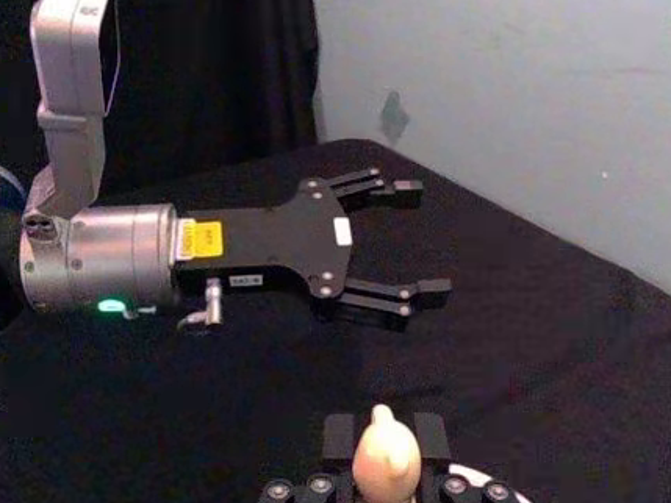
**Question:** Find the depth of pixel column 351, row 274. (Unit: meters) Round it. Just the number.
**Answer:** 0.56

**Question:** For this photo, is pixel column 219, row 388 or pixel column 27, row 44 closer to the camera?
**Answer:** pixel column 219, row 388

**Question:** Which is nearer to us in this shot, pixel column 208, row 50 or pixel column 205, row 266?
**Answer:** pixel column 205, row 266

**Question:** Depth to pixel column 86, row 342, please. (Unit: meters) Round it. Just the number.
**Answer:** 0.49

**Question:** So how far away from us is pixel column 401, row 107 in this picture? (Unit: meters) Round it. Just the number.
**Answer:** 0.77

